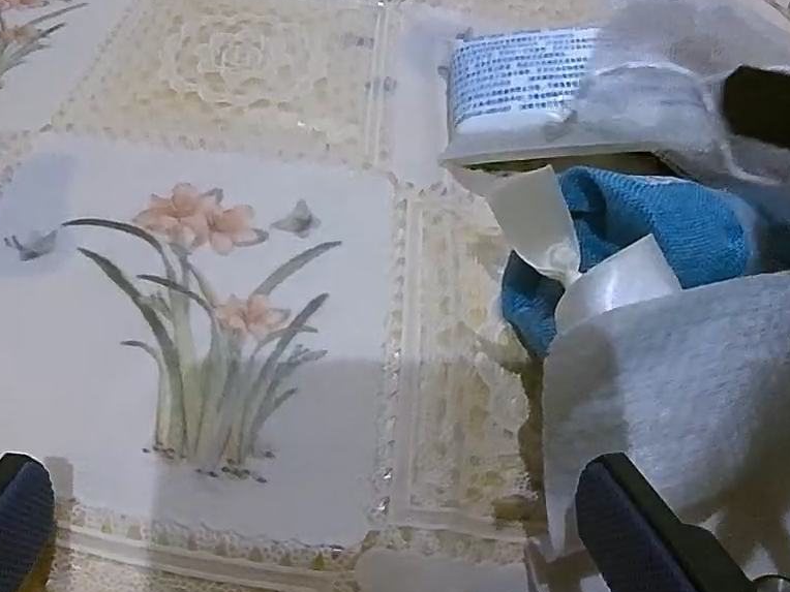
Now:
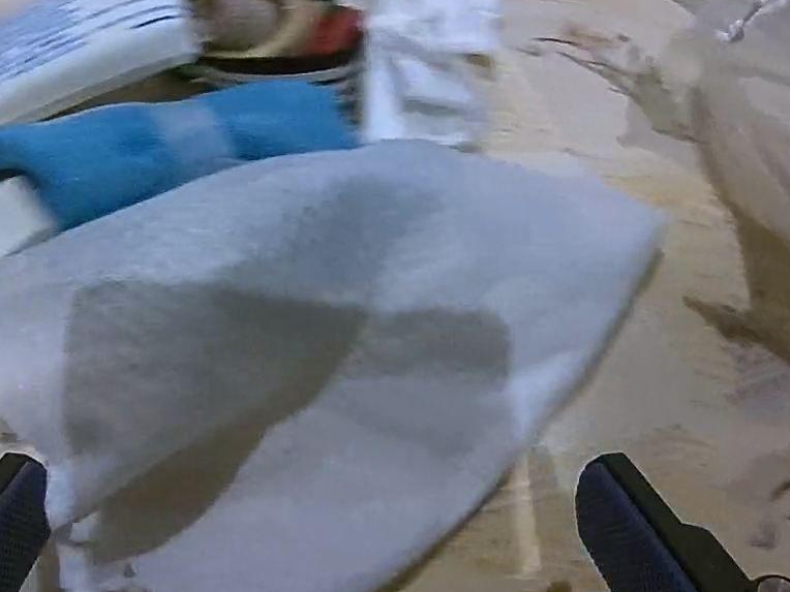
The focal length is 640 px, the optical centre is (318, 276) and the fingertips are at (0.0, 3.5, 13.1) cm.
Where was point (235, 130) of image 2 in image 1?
[775, 232]
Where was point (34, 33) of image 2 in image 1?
[536, 69]
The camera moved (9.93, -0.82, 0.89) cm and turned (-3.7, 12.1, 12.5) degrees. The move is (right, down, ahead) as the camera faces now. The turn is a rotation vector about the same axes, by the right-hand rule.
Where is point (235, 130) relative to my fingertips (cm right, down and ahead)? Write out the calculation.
Same point in image 1: (775, 232)
Lens distortion: too large to triangulate
Depth by eye ~ 14.0 cm
Right of the camera = (x - centre x) * depth / focal length = (235 - 318) * 14.0 / 640 = -1.8 cm
Down from the camera = (y - centre y) * depth / focal length = (130 - 276) * 14.0 / 640 = -3.2 cm
Offset = (right, down, depth) - fingertips = (-1.8, -3.2, 14.0) - (0.0, 3.5, 13.1) = (-1.8, -6.7, 0.9) cm
Would the fingertips close on that exact spot? no
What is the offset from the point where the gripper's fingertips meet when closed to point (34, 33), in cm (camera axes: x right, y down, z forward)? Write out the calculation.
Same point in image 1: (536, 69)
Lens distortion: too large to triangulate
Depth by eye ~ 17.3 cm
Right of the camera ~ -8.7 cm
Down from the camera ~ -7.5 cm
Offset = (right, down, depth) - fingertips = (-8.7, -7.5, 17.3) - (0.0, 3.5, 13.1) = (-8.7, -11.0, 4.2) cm
Would the fingertips close on that exact spot? no
